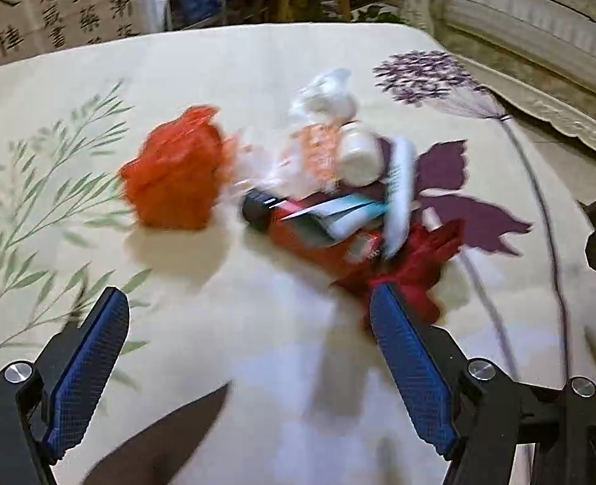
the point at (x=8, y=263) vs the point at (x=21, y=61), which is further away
the point at (x=21, y=61)
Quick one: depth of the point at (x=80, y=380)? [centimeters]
7.6 centimetres
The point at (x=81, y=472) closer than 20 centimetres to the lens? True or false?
true
